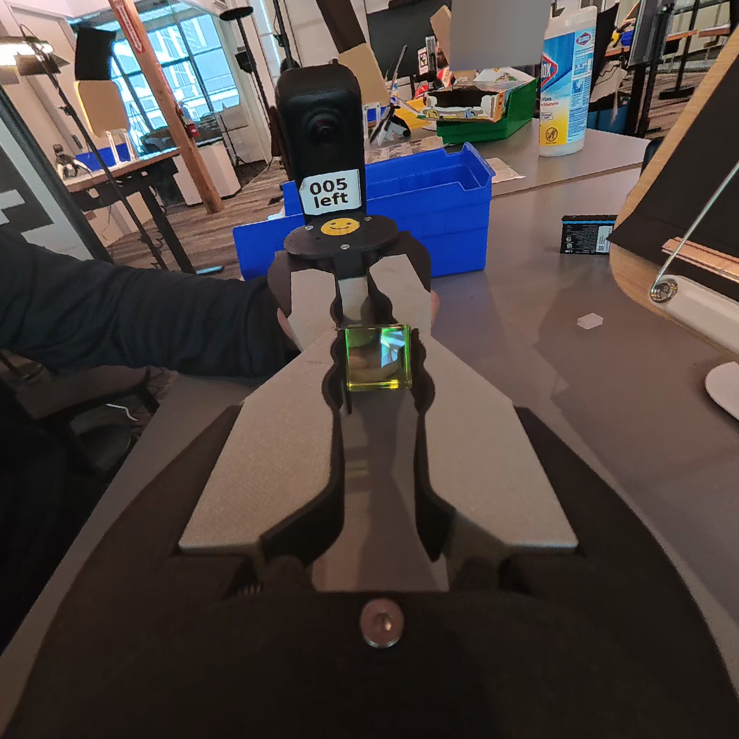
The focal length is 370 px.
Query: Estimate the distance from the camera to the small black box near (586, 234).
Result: 38.8cm
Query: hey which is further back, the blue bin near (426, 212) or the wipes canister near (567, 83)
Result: the wipes canister
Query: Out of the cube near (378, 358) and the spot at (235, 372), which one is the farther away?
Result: the spot at (235, 372)
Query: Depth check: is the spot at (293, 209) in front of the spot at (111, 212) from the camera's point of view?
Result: yes
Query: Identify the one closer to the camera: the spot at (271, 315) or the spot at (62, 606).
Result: the spot at (62, 606)
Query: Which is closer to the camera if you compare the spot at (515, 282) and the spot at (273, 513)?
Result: the spot at (273, 513)
